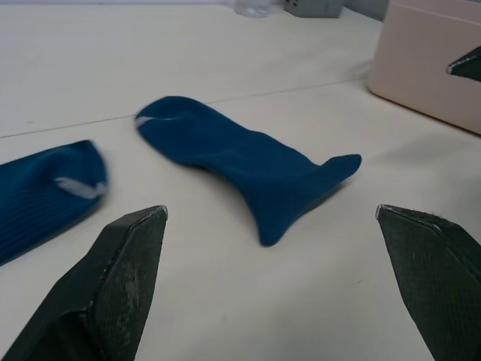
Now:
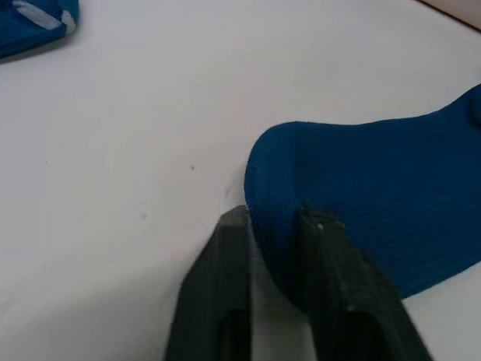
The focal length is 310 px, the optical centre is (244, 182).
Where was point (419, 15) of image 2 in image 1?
[392, 113]
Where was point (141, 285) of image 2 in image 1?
out of view
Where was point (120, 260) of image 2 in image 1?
out of view
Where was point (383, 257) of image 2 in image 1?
out of view
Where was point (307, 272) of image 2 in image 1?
on the gripper
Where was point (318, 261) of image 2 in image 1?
on the gripper
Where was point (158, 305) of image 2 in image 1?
out of view
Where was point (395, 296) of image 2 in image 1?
on the gripper
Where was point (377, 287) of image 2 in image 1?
on the gripper
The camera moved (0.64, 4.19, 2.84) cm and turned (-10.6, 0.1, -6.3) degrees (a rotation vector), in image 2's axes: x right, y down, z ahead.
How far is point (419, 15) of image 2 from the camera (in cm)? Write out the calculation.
Same point in image 1: (392, 113)
Lens distortion: small
With the camera's turn undone = (392, 113) rotated by (10.6, -0.1, 6.3) degrees = (410, 68)
Disparity in y = 68 - 15 = 53 px
Pixels from centre = 68 - 182 = -114 px
Depth = (focal length * move down - pixels from centre * move ahead) / disparity = (310 * 4.19 - (-114) * 2.84) / 53 = (1298.9 - (-323.76)) / 53 = 1622.66 / 53 = 30.6 cm
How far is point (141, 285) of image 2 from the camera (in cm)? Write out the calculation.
Same point in image 1: out of view, so can't triangulate
Depth ≈ 9.6 cm
